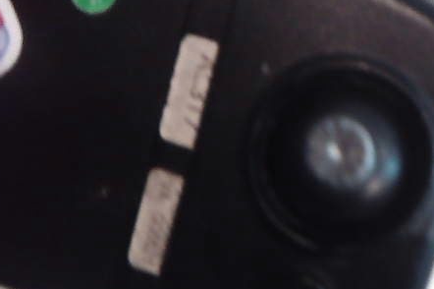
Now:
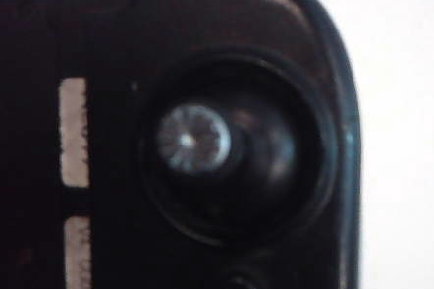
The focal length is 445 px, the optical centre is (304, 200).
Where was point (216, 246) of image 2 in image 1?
moved
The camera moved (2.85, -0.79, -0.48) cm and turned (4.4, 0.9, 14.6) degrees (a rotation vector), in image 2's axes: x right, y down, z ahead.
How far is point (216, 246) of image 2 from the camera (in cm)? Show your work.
In image 1: it moved, so can't triangulate
Depth: about 7.8 cm
